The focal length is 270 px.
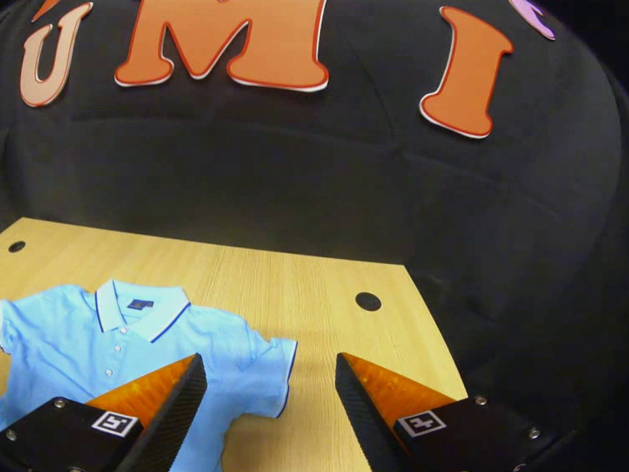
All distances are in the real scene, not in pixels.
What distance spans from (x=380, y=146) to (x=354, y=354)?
0.37m

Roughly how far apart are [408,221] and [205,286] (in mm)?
406

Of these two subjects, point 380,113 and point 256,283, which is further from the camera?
point 256,283

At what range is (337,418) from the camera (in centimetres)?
26.0

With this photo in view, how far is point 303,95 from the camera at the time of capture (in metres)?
0.35

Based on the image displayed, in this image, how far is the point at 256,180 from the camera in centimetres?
44.7

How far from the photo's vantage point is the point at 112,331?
27.9 cm

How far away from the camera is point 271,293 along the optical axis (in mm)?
443

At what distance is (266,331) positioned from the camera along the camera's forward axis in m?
0.37

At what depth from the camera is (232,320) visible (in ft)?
1.18

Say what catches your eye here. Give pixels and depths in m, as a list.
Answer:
- pale wooden table (317, 286): 0.485 m
- light-blue short-sleeved polo shirt (125, 353): 0.257 m

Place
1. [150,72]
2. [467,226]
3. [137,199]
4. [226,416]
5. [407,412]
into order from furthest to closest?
[467,226]
[137,199]
[150,72]
[226,416]
[407,412]

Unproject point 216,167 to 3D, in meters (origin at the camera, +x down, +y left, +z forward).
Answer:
(-0.135, 0.163, 0.425)

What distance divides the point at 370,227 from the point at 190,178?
355 millimetres

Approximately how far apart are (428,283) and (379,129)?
0.42 m

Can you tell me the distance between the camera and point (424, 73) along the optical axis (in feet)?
1.07

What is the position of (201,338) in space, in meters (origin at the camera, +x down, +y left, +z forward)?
(0.159, 0.148, 0.315)

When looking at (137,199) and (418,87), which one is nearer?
(418,87)
